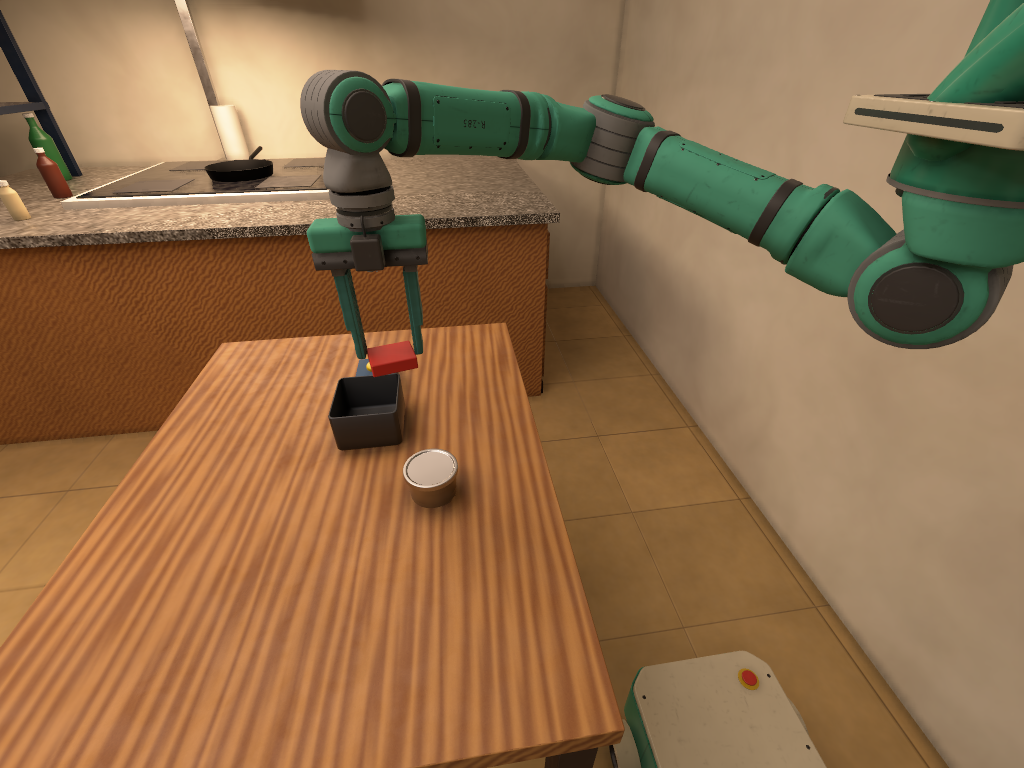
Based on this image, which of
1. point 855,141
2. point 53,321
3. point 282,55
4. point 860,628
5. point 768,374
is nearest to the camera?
point 855,141

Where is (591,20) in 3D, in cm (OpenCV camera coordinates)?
(45.4, -207.8, 264.2)

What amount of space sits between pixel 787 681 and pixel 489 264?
1.746 m

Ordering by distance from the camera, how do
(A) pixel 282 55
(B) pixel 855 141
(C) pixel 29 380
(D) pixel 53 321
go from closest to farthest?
(B) pixel 855 141 → (D) pixel 53 321 → (C) pixel 29 380 → (A) pixel 282 55

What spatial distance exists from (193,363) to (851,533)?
2.563 m

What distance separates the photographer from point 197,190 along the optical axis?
2.021 m

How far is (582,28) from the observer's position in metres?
2.657

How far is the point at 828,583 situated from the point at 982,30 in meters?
1.556

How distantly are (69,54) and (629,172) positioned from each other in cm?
333.8

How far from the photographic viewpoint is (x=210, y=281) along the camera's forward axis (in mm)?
1848

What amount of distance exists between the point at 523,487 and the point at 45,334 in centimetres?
222.8

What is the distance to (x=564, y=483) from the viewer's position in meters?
1.923

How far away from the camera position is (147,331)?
6.319 feet

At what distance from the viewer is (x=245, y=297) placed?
190.5cm

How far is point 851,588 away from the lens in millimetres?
1401

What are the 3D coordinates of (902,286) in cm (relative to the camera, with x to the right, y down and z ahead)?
(40.6, -10.1, 48.1)

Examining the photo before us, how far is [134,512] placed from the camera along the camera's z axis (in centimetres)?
74.5

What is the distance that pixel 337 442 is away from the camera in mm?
846

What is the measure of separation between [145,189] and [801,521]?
2948 millimetres

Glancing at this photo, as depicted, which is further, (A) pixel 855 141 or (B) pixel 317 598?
(A) pixel 855 141

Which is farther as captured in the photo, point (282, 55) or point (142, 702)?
point (282, 55)

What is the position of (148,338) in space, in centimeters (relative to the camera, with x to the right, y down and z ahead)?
(-152.8, -19.1, 194.4)
